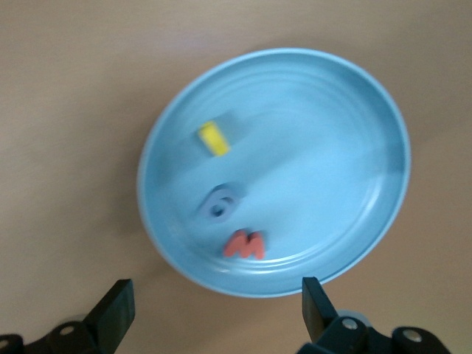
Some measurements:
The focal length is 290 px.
1. the blue plate near (315, 165) less than 7.4 centimeters from the end effector fingertips
no
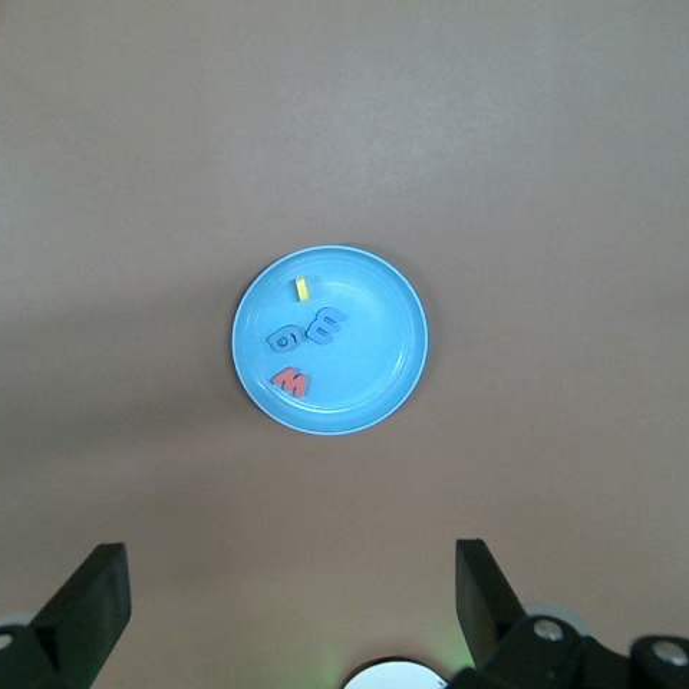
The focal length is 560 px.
2. the blue plate near (329, 333) less than 60 centimeters from the end effector fingertips
yes
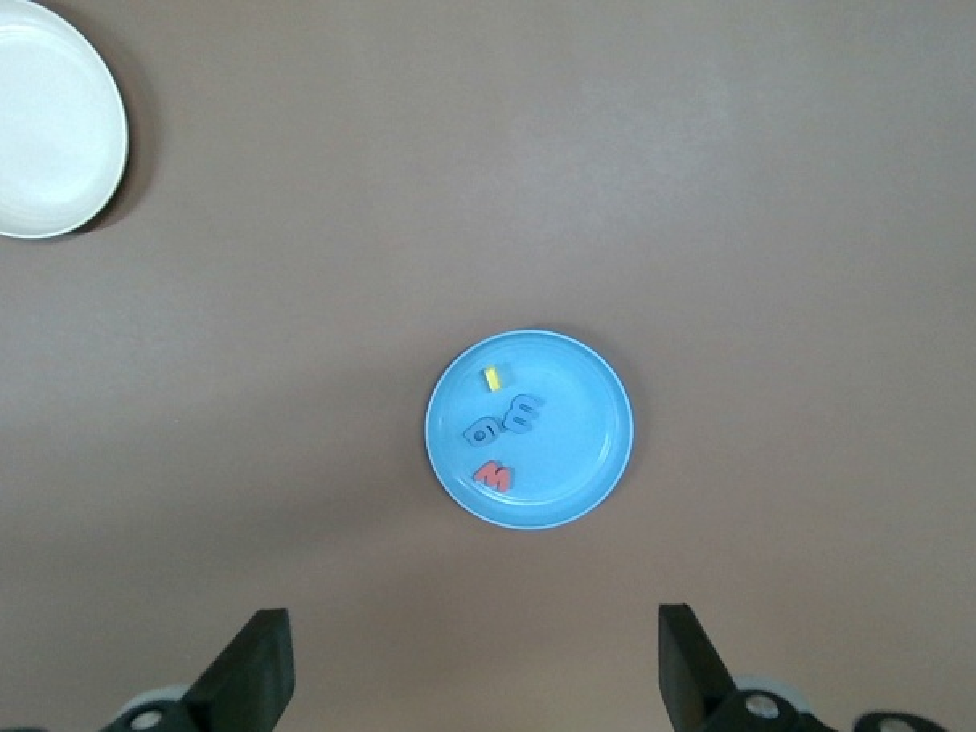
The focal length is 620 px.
3. the blue plate near (531, 414) less than 20 centimeters from the end effector fingertips
no
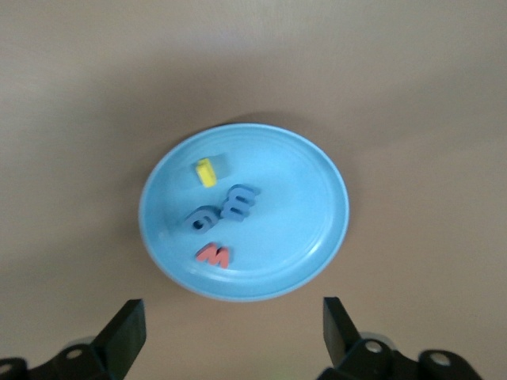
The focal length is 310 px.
4. the blue plate near (291, 235) less than 7.3 centimeters from the end effector fingertips
no
